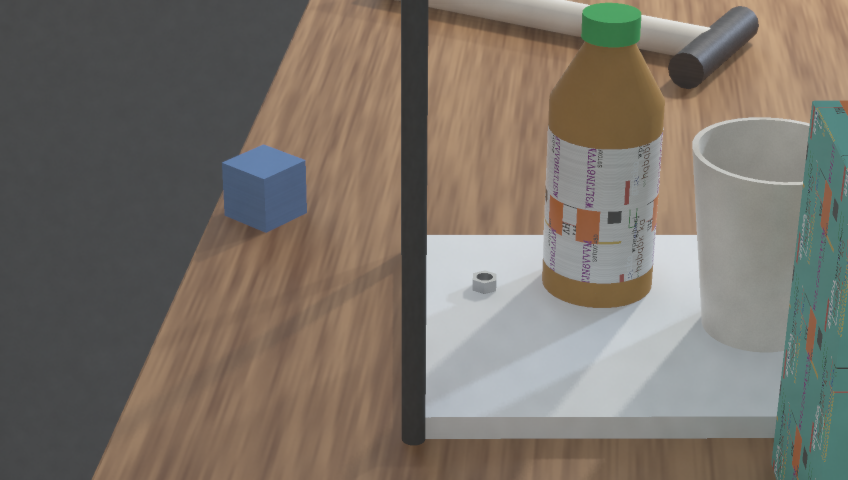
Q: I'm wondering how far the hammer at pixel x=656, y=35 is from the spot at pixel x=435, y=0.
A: 18.3 centimetres
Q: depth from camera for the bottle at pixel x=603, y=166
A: 91.9 centimetres
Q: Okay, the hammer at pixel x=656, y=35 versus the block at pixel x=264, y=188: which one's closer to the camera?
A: the block
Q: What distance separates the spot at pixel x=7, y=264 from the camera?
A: 248.1 centimetres
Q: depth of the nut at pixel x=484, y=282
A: 96.7 centimetres
